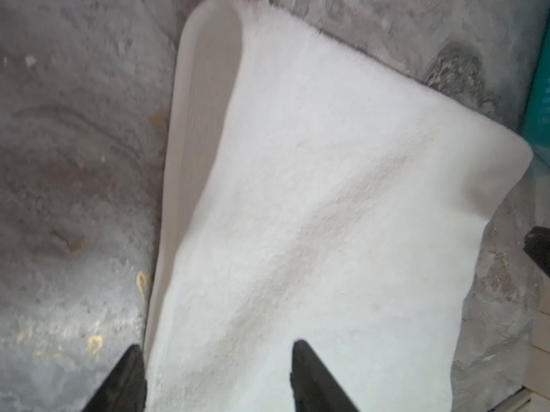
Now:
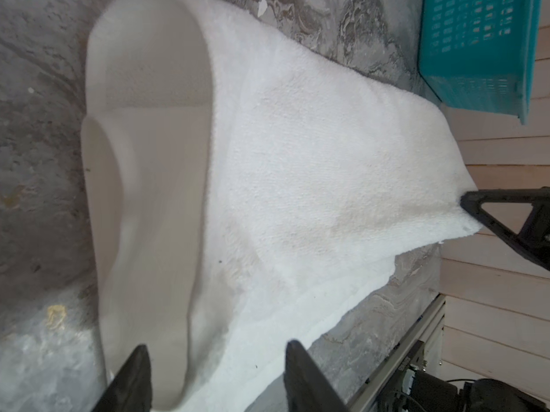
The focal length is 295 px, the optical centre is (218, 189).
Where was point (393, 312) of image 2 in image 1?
[450, 399]
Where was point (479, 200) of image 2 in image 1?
moved
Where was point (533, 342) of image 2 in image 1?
out of view
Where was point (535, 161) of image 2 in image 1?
out of view
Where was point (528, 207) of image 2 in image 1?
moved
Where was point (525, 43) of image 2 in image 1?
out of view
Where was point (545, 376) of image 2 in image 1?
out of view
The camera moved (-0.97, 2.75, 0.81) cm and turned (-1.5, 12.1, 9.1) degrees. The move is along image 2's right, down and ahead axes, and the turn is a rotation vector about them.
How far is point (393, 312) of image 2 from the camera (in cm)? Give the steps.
In image 1: (450, 399)
Lens distortion: small, but non-square pixels can throw off triangulation
Depth ~ 41.2 cm
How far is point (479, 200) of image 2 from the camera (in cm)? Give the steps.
In image 1: it moved, so can't triangulate
Depth ~ 28.2 cm
